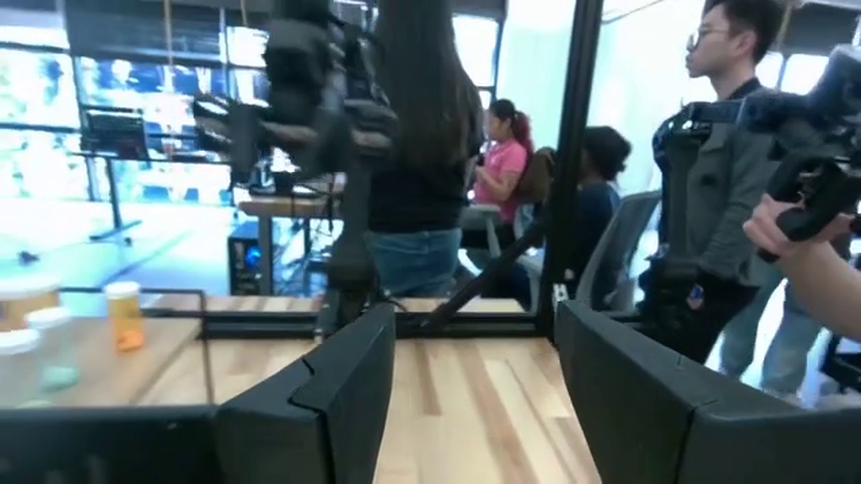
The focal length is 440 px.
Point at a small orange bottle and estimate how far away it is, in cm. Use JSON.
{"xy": [121, 291], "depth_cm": 39.7}
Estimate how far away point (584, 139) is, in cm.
75.5
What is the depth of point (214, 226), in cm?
408.2
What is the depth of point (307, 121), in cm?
38.3
